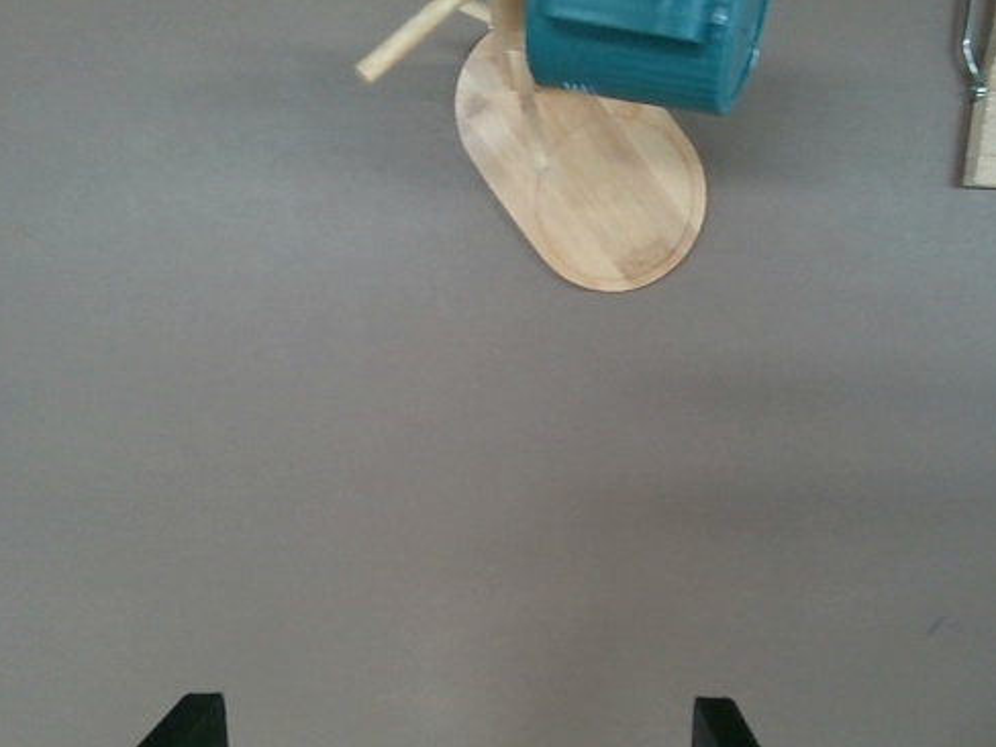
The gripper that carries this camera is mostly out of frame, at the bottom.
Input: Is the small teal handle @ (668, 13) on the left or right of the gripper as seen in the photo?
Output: Right
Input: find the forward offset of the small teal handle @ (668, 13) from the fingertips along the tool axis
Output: 187 millimeters
